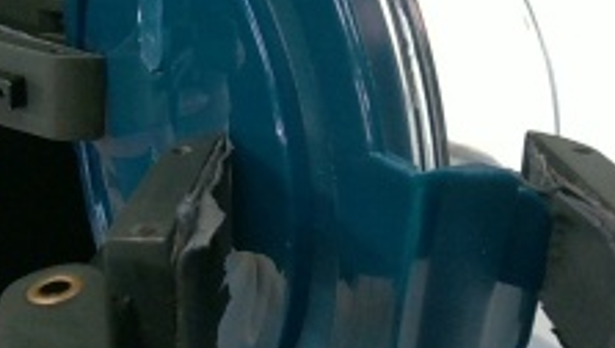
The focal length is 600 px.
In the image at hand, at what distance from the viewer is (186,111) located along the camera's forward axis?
120mm

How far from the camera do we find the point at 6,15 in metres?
0.207

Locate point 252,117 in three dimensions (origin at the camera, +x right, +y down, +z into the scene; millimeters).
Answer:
(-8, -9, 93)

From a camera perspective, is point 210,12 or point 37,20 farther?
point 37,20

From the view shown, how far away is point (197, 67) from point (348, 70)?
4.4cm

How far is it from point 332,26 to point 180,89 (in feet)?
0.177

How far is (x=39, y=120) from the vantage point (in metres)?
0.167

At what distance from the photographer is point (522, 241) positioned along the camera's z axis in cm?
8.2

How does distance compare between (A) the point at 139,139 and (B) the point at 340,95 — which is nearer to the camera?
(B) the point at 340,95

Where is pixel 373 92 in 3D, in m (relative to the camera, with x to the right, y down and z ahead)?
(0.008, -0.010, 0.073)

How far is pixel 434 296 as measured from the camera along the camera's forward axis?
0.235 feet

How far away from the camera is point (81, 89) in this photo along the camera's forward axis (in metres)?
0.167

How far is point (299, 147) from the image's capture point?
84mm

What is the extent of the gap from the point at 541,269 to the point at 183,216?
5.0cm

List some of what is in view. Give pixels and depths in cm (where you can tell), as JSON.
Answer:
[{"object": "lid", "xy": [210, 20], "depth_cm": 9.9}, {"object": "clear wall", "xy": [472, 20]}]

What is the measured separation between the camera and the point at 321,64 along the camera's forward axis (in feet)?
0.259

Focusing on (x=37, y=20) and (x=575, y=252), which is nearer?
(x=575, y=252)
